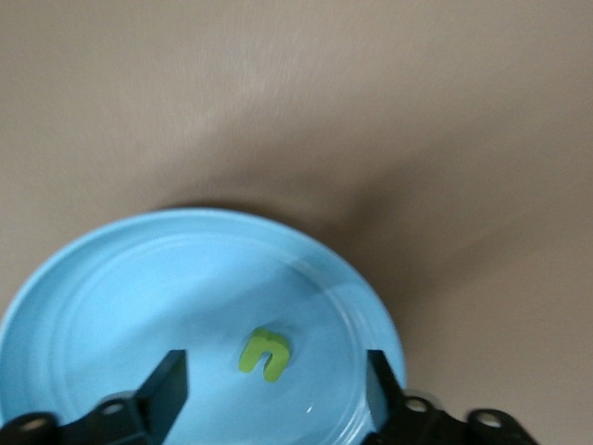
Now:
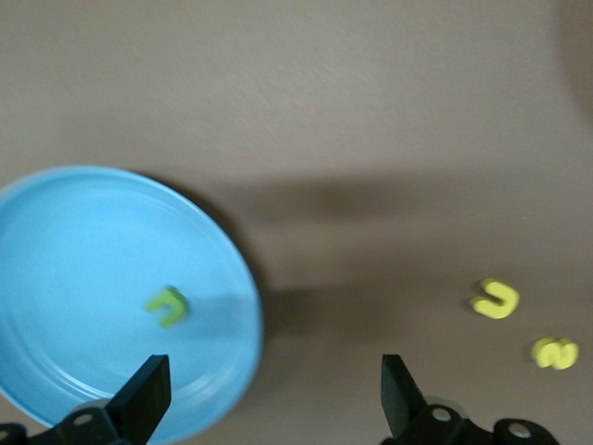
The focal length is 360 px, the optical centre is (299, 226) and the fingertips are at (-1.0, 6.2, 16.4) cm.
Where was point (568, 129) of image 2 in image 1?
out of view
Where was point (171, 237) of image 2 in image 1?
[233, 270]
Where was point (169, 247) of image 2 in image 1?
[235, 284]
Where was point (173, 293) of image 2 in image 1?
[265, 335]
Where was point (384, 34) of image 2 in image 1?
out of view
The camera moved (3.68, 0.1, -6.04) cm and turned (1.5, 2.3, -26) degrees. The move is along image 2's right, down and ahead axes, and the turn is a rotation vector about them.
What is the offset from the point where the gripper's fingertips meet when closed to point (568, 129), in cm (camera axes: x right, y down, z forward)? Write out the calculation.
In image 1: out of view, so can't triangulate
Depth by eye ≈ 22.2 cm
Right of the camera ≈ 16.8 cm
Down from the camera ≈ -6.1 cm
Offset = (right, down, depth) - fingertips = (16.8, -6.1, 22.2) - (-1.0, 6.2, 16.4) = (17.8, -12.3, 5.8) cm
Between the fingers? no
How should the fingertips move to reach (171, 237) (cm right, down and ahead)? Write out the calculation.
In image 1: (233, 270)
Lens distortion: small
Corrected for the turn = (233, 270) rotated by (-1.5, -2.3, 26) degrees = (203, 243)
Parallax in x = 203 - 171 = 32 px
Pixels from centre = 203 - 299 = -96 px
Depth = (focal length × move right - pixels from centre × move ahead) / parallax = (360 × 3.68 - (-96) × (-6.04)) / 32 = (1324.8 - 579.84) / 32 = 744.96 / 32 = 23.3 cm
Right of the camera = (x - centre x) × depth / focal length = (171 - 299) × 23.3 / 360 = -8.3 cm
Down from the camera = (y - centre y) × depth / focal length = (237 - 226) × 23.3 / 360 = 0.7 cm
Offset = (right, down, depth) - fingertips = (-8.3, 0.7, 23.3) - (-1.0, 6.2, 16.4) = (-7.3, -5.5, 6.9) cm
Between the fingers? no
